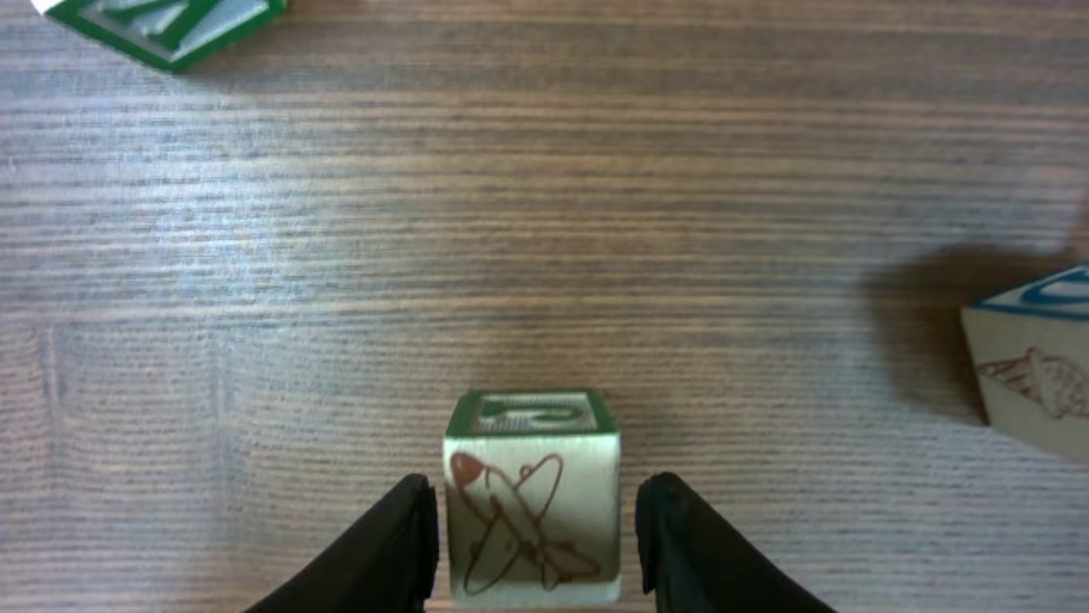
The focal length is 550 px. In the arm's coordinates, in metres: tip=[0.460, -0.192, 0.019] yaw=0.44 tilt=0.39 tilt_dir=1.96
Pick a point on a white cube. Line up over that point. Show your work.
White cube: at (531, 443)
Spot straight below the gripper: (540, 503)
Gap right in the picture ≈ -0.002 m
Gap up in the picture ≈ 0.013 m
Picture right, in the arm's axes = (cos(yaw), sin(yaw)) = (cos(0.44), sin(0.44)) = (0.905, 0.426)
Picture up, in the arm's axes = (-sin(yaw), cos(yaw)) = (-0.426, 0.905)
Move = gap right × picture right + gap up × picture up = -0.002 × (0.905, 0.426) + 0.013 × (-0.426, 0.905) = (-0.007, 0.011) m
Goal = tip + move = (0.460, -0.192) + (-0.007, 0.011) = (0.453, -0.181) m
Distance to move = √((-0.007)² + 0.011²) = 0.013 m
Already lined up (within 0.02 m)? 0.013 < 0.02, so yes
